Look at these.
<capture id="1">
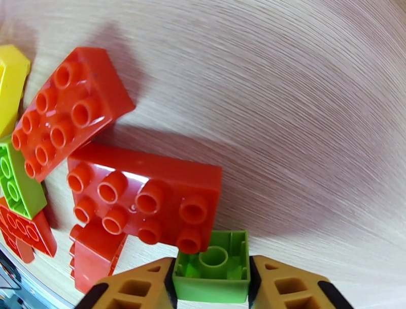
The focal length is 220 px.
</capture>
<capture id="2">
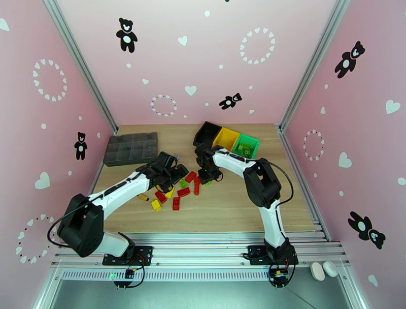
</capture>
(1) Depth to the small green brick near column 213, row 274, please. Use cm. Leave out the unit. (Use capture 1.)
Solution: 8.0
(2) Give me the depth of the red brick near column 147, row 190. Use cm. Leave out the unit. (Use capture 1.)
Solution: 6.8
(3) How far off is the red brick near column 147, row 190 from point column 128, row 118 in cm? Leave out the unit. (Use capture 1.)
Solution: 3.3
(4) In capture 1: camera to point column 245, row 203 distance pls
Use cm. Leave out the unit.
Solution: 9.3
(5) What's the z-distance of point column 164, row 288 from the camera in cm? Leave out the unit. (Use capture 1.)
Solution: 6.5
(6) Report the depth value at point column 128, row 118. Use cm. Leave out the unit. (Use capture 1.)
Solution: 8.3
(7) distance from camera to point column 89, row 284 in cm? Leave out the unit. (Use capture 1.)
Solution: 8.8
